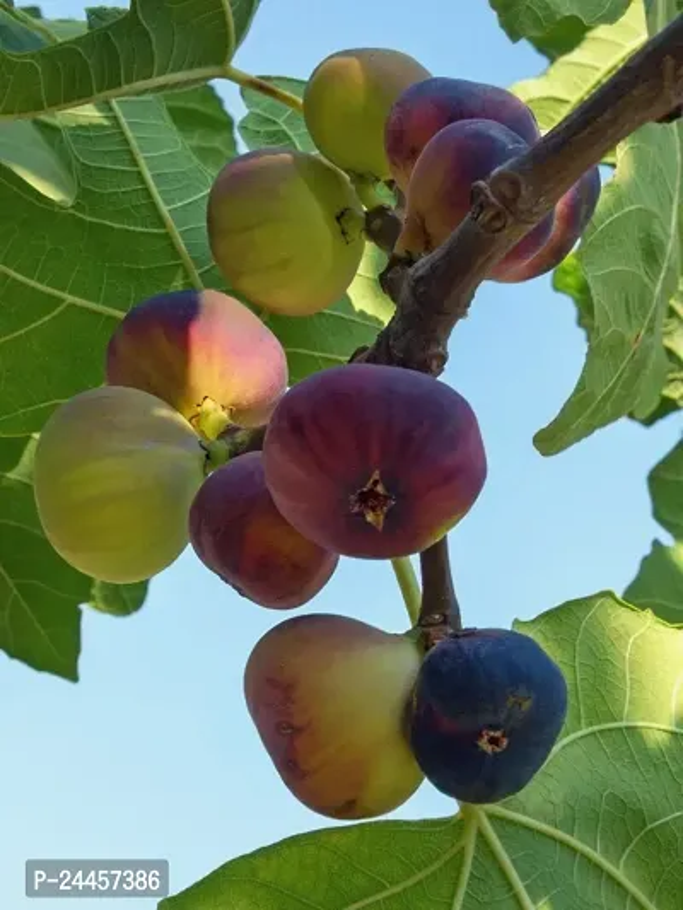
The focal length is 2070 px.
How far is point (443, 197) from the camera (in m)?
0.500
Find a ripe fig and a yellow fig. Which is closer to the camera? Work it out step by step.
Ripe fig: at (373, 460), depth ≈ 43.5 cm
Yellow fig: at (116, 482), depth ≈ 51.9 cm
Comparison: 43.5 < 51.9
Closer: ripe fig
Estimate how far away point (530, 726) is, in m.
0.472
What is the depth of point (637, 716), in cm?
60.0
